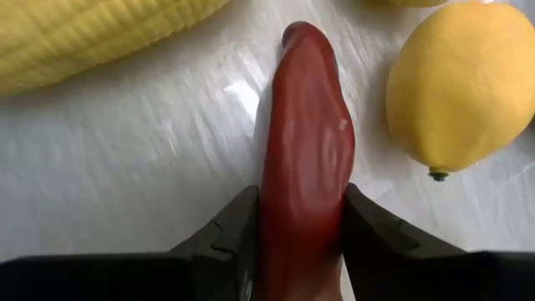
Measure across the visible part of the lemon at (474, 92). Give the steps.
Real size ≈ 5.6 cm
Edge pixels: (413, 31), (517, 135)
Size in pixels = √((517 − 413)² + (135 − 31)²) = 147 px
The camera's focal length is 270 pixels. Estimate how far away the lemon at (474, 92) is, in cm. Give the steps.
Depth = focal length × real size ÷ size in pixels = 270 × 5.6 ÷ 147 = 10.3 cm
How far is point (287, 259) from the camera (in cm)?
8.7
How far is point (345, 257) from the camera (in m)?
0.09
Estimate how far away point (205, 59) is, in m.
0.13
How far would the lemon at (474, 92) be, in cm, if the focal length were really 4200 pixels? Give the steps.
Depth = focal length × real size ÷ size in pixels = 4200 × 5.6 ÷ 147 = 160.0 cm
